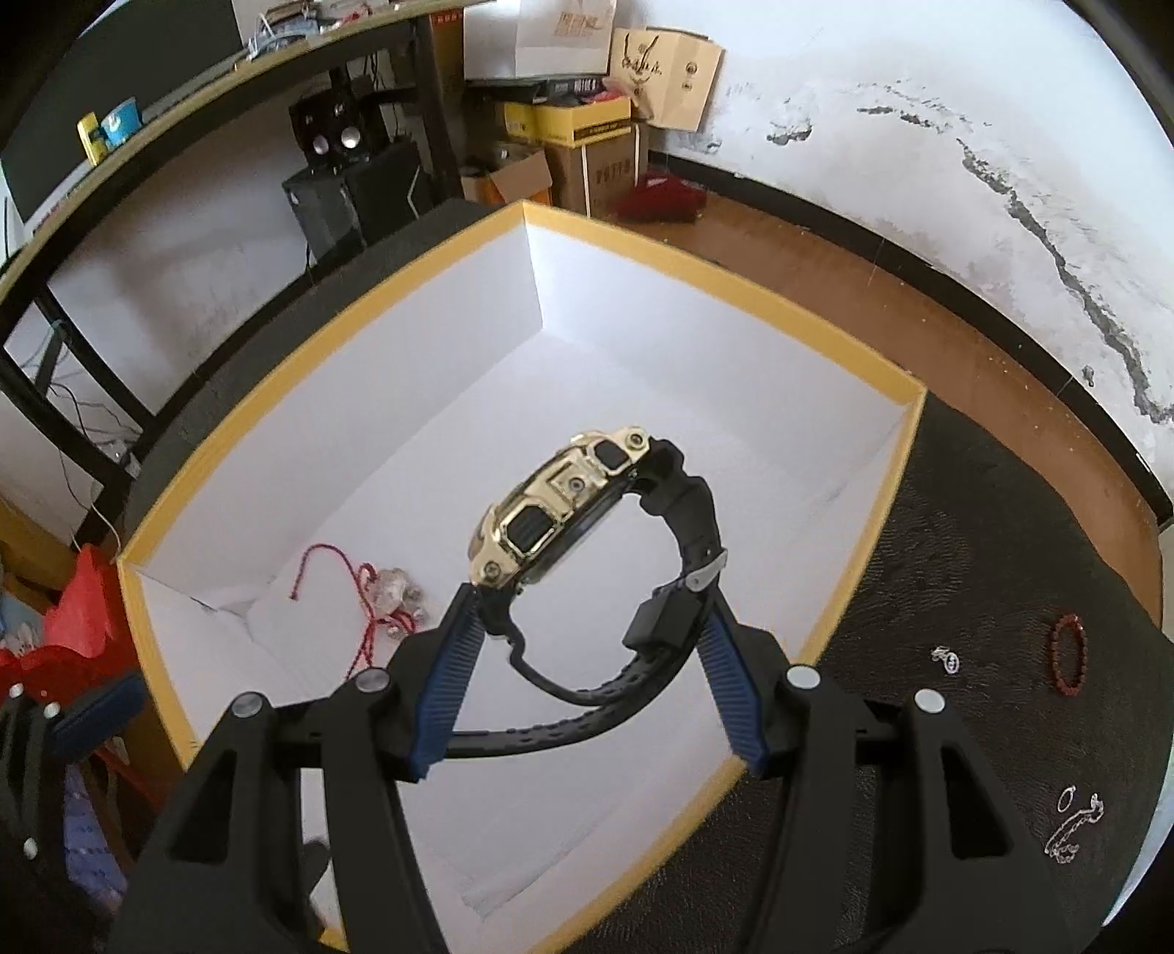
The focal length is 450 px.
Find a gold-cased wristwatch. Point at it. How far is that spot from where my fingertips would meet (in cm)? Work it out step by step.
Where the fingertips would meet: at (593, 605), depth ~ 12.9 cm
Gold-cased wristwatch: at (523, 534), depth ~ 9.4 cm
Forward = object depth - fingertip depth = 9.4 - 12.9 = -3.5 cm
Right of the fingertips ~ -1.5 cm
Down from the fingertips ~ -2.5 cm
Distance = sqrt(forward**2 + right**2 + down**2) = sqrt((-3.5)**2 + (-1.5)**2 + (-2.5)**2) = 4.6 cm
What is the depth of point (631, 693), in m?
0.095
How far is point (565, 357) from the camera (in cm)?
30.1
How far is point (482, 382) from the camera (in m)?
0.295
